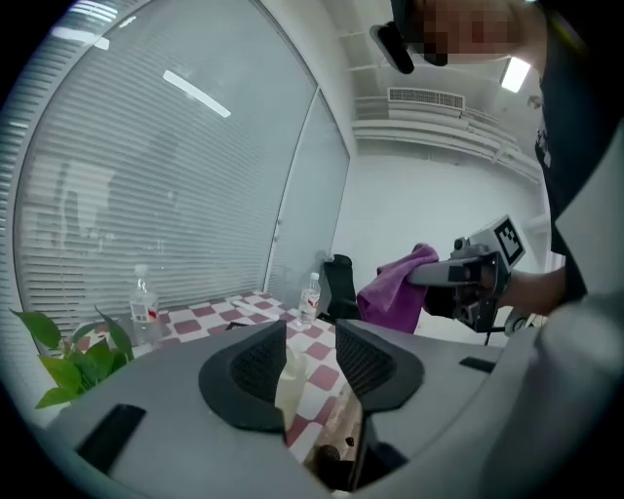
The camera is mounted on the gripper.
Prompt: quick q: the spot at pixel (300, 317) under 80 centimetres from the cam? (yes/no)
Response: yes

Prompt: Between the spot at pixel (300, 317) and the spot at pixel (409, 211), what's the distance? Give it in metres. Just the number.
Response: 1.888

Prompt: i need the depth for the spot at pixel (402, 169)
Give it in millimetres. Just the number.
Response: 1766

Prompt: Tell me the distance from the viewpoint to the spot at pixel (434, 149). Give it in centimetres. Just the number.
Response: 163.5

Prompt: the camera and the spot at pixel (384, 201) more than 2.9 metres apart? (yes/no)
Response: no

